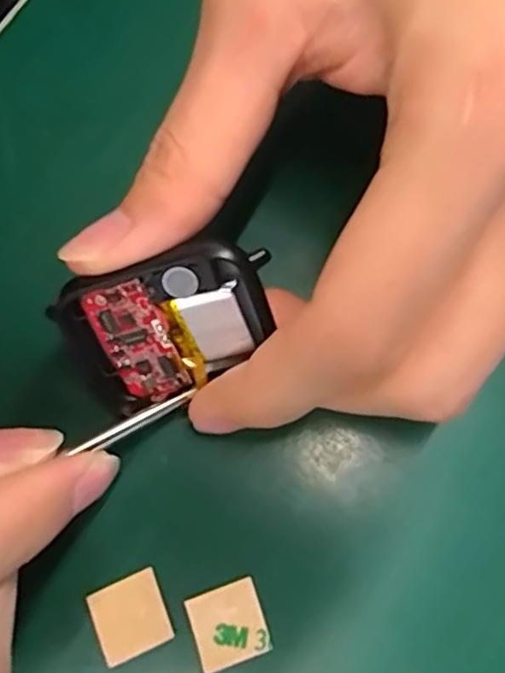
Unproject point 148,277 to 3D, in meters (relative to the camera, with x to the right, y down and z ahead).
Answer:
(-0.021, -0.012, 0.127)

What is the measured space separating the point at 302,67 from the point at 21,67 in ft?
0.31

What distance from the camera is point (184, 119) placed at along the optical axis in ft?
0.40

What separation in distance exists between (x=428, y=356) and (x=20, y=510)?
79mm

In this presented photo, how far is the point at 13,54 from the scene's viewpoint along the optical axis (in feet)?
0.57

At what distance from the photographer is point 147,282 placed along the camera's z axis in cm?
12.8

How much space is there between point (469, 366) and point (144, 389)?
2.88 inches

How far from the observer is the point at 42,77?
0.17 m

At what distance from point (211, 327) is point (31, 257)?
58mm

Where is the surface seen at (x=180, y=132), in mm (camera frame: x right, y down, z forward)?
(-14, -40, 120)

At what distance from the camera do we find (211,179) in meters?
0.12

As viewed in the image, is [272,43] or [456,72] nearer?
[456,72]

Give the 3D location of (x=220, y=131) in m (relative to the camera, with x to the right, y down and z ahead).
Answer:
(-0.006, -0.041, 0.120)

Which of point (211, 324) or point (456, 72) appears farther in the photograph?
point (211, 324)

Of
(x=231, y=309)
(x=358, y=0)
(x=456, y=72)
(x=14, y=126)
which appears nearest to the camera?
(x=456, y=72)

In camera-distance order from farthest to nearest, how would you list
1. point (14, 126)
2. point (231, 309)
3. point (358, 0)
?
point (14, 126)
point (231, 309)
point (358, 0)

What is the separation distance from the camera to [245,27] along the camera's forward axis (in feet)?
0.38

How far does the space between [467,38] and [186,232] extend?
0.06 metres

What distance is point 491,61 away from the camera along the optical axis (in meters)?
0.09

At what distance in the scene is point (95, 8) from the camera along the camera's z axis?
7.13 inches

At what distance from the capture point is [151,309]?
0.439ft
